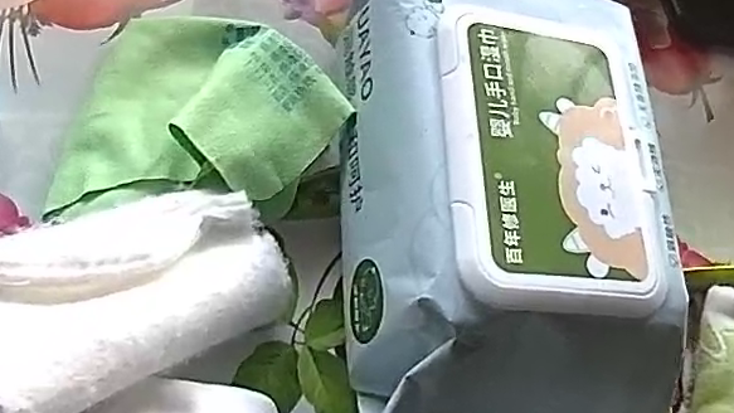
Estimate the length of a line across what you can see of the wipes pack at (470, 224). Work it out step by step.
True span ≈ 9.8 cm
Endpoints: (343, 226), (670, 222)
Span in the image = √((670 - 343)² + (226 - 222)²) = 327 px
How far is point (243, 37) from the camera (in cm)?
24.3
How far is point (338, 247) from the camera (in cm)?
25.5
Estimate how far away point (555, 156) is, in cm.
21.0
